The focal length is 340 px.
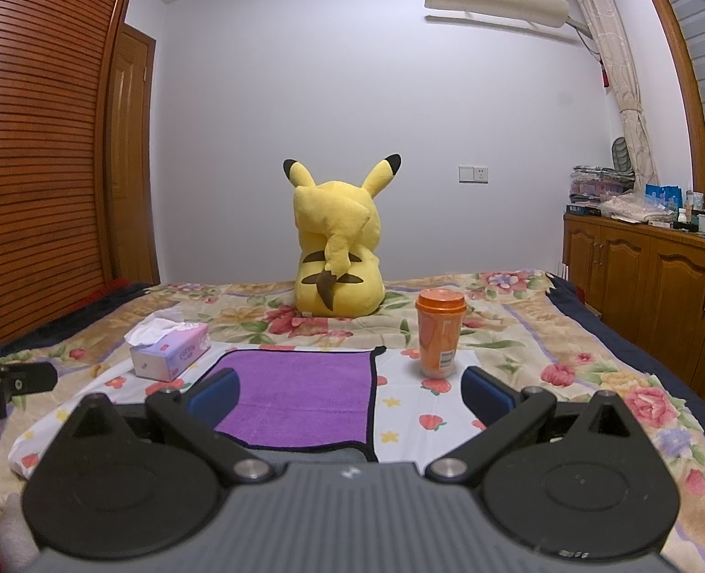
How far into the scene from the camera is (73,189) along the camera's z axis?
2.447ft

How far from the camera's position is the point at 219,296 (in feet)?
3.528

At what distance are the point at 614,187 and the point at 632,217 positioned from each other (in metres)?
0.365

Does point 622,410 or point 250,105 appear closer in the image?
point 622,410

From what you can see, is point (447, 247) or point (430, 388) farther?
point (447, 247)

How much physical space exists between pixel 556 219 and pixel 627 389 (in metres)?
1.587

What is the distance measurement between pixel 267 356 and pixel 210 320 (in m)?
0.347

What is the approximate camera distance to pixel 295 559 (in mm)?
34

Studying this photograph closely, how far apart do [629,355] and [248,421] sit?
749mm

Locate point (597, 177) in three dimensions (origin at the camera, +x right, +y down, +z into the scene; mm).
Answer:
(1273, -573, 1339)

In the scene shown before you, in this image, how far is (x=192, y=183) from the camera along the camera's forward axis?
1.831 m

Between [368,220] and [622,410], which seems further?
[368,220]

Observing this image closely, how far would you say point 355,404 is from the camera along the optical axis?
0.455m

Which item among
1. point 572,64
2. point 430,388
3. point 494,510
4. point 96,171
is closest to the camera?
point 494,510

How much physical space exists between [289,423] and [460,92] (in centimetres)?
186.6

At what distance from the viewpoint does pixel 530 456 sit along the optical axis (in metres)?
0.054

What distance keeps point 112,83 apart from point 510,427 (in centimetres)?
138.5

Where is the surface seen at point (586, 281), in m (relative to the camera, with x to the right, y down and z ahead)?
(1.260, -0.033, 1.493)

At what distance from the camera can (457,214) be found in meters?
1.775

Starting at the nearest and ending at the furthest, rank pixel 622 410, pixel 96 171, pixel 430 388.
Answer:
pixel 622 410, pixel 430 388, pixel 96 171

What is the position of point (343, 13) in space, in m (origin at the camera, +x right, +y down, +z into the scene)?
(-0.052, -1.620, 1.510)

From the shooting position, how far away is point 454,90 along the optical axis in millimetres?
1593

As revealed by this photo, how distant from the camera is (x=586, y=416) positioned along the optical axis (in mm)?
66
